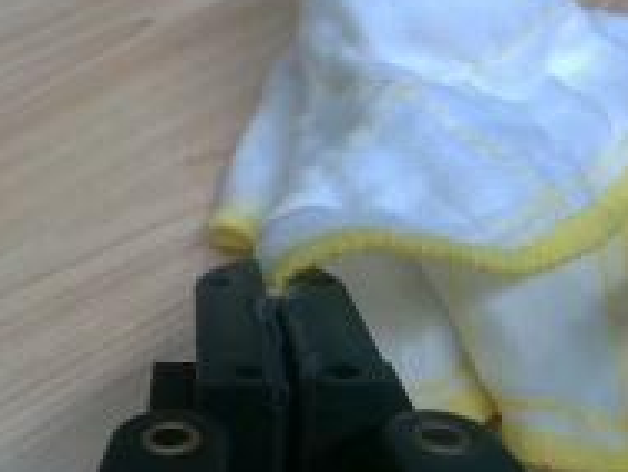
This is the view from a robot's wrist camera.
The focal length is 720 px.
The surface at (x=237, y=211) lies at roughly 0.174 metres from the camera.
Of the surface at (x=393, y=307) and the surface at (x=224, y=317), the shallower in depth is the surface at (x=224, y=317).
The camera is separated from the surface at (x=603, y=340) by 0.149 metres.
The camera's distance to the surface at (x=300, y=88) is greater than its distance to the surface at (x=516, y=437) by 0.052 metres.
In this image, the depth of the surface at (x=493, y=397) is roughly 0.145 metres.
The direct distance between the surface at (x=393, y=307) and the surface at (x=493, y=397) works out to 0.028 metres.
